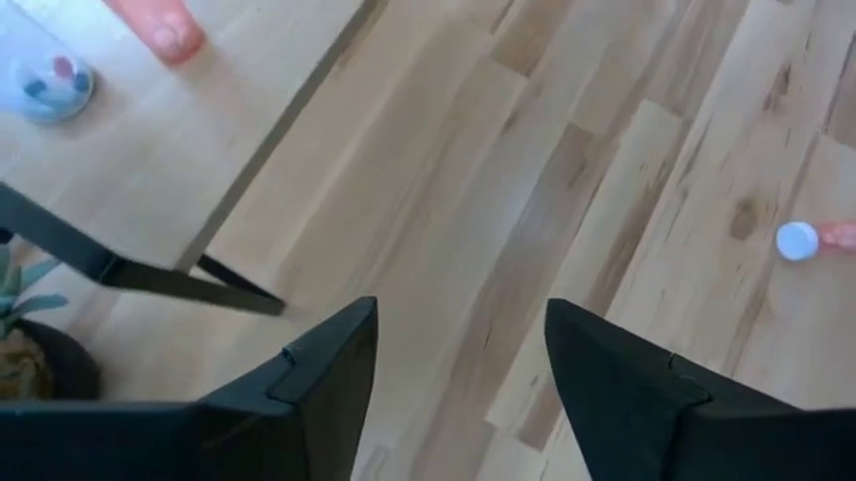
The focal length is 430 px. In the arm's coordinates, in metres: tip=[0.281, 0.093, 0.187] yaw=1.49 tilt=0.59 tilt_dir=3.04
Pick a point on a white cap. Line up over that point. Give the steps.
White cap: pixel (797, 241)
Going straight down, the gripper lands at: (443, 339)
Offset right in the picture ~ 0.255 m
Offset up in the picture ~ 0.068 m
Picture right, in the arm's axes = (cos(yaw), sin(yaw)) = (cos(1.49), sin(1.49)) = (0.081, 0.997)
Picture up, in the arm's axes = (-sin(yaw), cos(yaw)) = (-0.997, 0.081)
Move = offset right * picture right + offset up * picture up = 0.255 * (0.081, 0.997) + 0.068 * (-0.997, 0.081) = (-0.047, 0.260) m
Target = tip + move = (0.281, 0.093) + (-0.047, 0.260) = (0.234, 0.353) m
Length of the move = sqrt((-0.047)**2 + 0.260**2) = 0.264 m
Lined up already (within 0.02 m)? 0.264 >= 0.02, so no
